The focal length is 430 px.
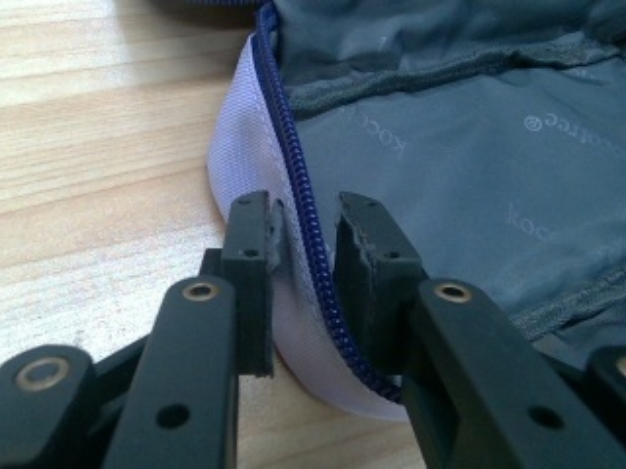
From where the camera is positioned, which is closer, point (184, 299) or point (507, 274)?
point (184, 299)

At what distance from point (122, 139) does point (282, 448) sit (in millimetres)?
98

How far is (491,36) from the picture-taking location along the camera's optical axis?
0.175 meters

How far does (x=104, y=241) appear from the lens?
0.110m

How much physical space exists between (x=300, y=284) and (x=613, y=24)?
7.79 inches

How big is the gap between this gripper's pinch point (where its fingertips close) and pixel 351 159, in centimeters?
3.5

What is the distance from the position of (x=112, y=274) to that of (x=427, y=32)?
0.134 meters

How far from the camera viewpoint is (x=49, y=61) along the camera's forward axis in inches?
5.05

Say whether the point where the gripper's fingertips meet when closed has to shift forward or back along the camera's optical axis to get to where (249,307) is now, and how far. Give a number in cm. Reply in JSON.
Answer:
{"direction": "back", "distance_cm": 3.5}

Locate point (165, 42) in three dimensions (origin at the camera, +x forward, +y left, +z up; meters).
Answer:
(0.144, 0.052, 0.067)

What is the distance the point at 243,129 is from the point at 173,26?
3.14 inches

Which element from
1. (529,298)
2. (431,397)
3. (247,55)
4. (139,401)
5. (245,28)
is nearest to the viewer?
(139,401)

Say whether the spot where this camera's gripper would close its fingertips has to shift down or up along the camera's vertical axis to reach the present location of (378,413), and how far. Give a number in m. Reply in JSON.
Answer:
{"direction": "down", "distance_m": 0.047}

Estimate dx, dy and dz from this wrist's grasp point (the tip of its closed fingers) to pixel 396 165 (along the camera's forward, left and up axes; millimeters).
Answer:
(30, -31, 17)

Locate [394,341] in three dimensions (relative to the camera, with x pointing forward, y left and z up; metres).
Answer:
(0.078, -0.014, -0.019)

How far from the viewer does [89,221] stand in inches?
4.39

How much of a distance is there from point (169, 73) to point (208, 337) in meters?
0.111

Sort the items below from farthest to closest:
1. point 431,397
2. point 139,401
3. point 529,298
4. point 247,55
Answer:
point 529,298
point 247,55
point 431,397
point 139,401

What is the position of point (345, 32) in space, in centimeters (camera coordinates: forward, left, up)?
(13.8, -1.0, 6.5)

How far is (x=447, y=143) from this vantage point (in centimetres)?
14.9

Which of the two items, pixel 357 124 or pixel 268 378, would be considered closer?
pixel 268 378

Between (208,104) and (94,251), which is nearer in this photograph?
(94,251)

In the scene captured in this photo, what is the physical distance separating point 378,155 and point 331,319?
0.074 m

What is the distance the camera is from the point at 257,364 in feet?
0.247

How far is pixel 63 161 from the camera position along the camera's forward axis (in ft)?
0.381

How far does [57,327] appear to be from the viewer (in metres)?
0.099

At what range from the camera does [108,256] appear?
4.30 inches
